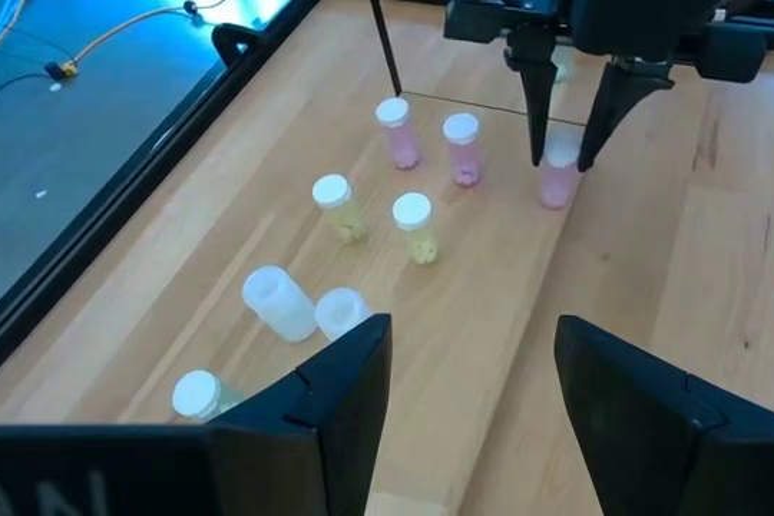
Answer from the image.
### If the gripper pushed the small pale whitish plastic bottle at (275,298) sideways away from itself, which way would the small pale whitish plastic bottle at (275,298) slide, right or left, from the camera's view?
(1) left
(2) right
1

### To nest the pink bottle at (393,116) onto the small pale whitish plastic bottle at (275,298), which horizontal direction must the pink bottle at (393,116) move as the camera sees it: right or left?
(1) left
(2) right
1

